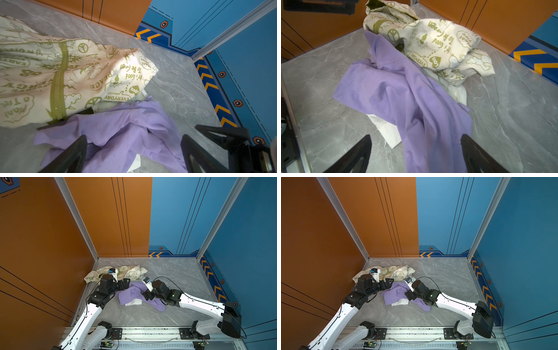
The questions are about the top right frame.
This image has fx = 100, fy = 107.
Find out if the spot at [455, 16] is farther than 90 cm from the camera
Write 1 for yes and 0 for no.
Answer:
0
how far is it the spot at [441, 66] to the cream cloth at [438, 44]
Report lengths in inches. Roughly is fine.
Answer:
2 in
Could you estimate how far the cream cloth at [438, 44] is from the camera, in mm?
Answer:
215 mm
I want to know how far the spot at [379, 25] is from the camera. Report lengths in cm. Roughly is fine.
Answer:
23 cm
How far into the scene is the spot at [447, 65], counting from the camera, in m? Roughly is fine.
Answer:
0.21 m
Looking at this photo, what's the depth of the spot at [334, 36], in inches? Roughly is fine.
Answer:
19 in
